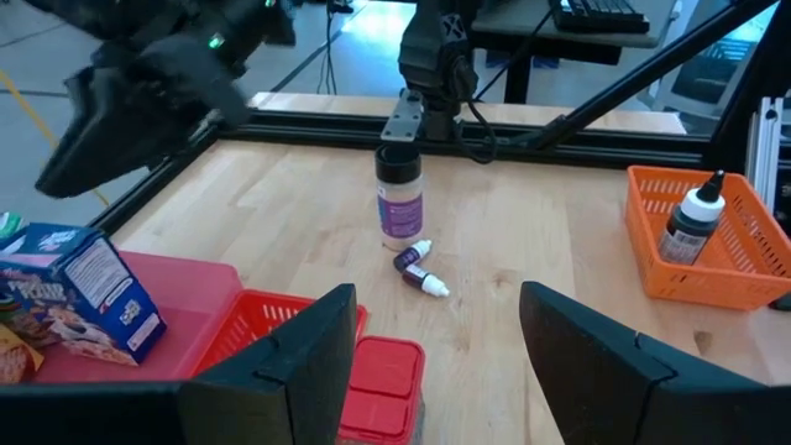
Input: you're the gripper. is the white-capped spice jar seen at <401, 197> less than 20 inches from your fingertips? Answer yes or no.
Output: Yes
Input: how far do I still have to push forward to be even with the dropper bottle seen at <692, 223>
Output: 8.7 inches
Input: Based on the hand-eye camera, up or down to aim at the red-lidded box seen at <384, 383>?
Output: Down
Input: How much more forward travel do the fingers need to be level with the red-lidded box seen at <384, 383>?
Output: 3.9 inches
Input: Is the dropper bottle seen at <692, 223> to the gripper's left or to its right?
Output: Right
Input: Relative to the hand, does the red-lidded box seen at <384, 383> fall on the left or right?
Output: Left
